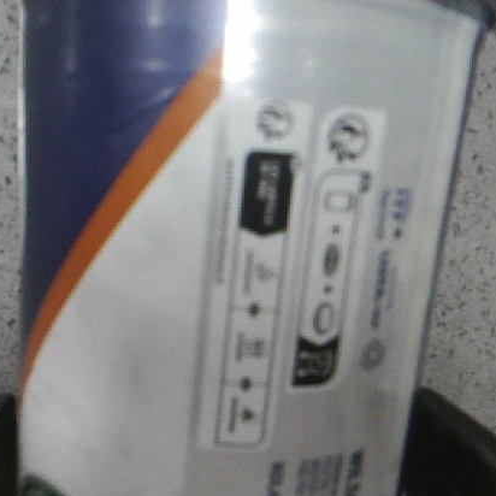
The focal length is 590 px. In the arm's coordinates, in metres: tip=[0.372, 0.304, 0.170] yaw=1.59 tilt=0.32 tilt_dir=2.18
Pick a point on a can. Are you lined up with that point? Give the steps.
Can: pixel (237, 163)
Where the gripper would land: (226, 437)
Offset right in the image ≈ -0.006 m
Offset up in the image ≈ 0.053 m
Image right, in the arm's axes = (cos(yaw), sin(yaw)) = (cos(1.59), sin(1.59)) = (-0.019, 1.000)
Image up, in the arm's axes = (-sin(yaw), cos(yaw)) = (-1.000, -0.019)
Move = offset right · image right + offset up · image up = -0.006 · (-0.019, 1.000) + 0.053 · (-1.000, -0.019) = (-0.053, -0.007) m
New position = tip + move = (0.372, 0.304) + (-0.053, -0.007) = (0.319, 0.297) m
Length of the move = √((-0.053)² + (-0.007)²) = 0.053 m
Lined up (within 0.02 m)? 0.053 ≥ 0.02, so no
